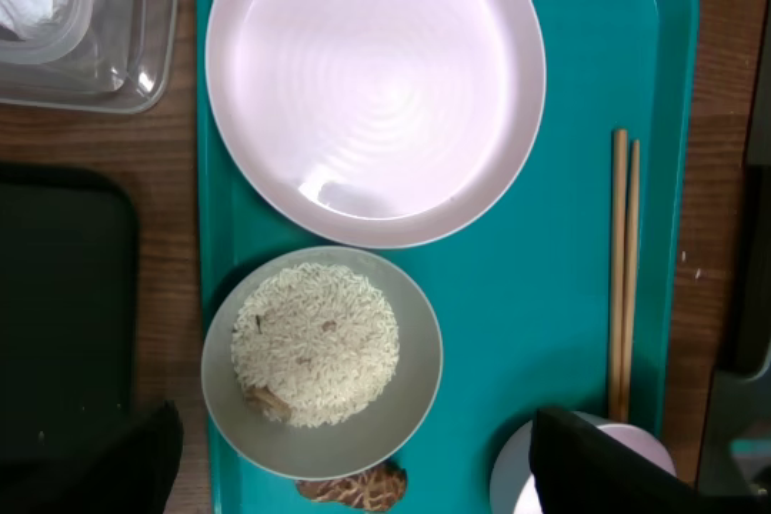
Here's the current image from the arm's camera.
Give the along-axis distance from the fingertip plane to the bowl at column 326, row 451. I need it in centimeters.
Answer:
Roughly 11.1 centimeters ahead of the tips.
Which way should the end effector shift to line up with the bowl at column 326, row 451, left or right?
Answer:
Left, judging by the image.
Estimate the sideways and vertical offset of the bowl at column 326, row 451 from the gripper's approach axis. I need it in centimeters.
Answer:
It's 1.7 centimeters left and 13.6 centimeters down in the gripper's frame.
